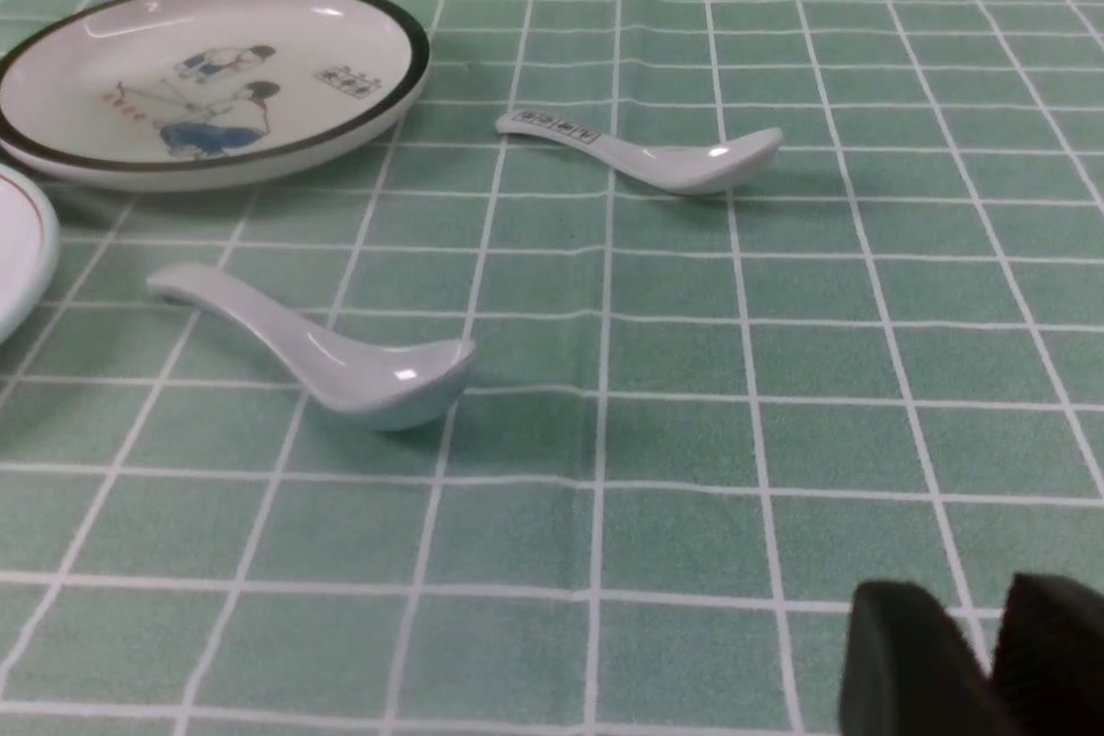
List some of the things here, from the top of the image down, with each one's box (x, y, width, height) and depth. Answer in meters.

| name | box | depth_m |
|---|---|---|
| white ceramic spoon | [495, 110, 289, 86] | 0.407 |
| white ceramic spoon | [146, 263, 330, 169] | 0.313 |

